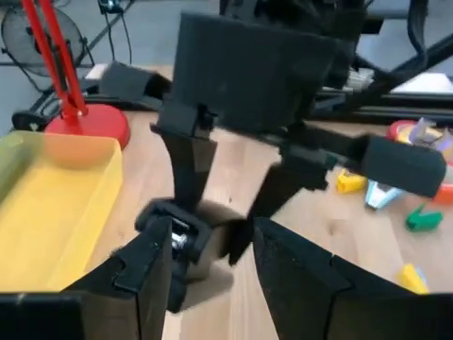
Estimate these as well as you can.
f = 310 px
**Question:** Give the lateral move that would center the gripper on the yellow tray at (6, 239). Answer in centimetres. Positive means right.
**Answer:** -25

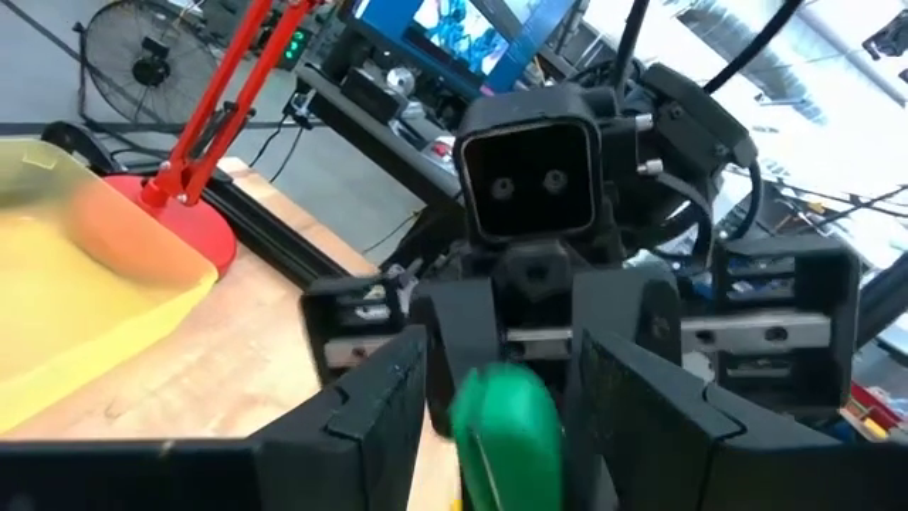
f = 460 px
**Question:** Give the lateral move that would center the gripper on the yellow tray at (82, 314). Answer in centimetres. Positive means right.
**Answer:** -30

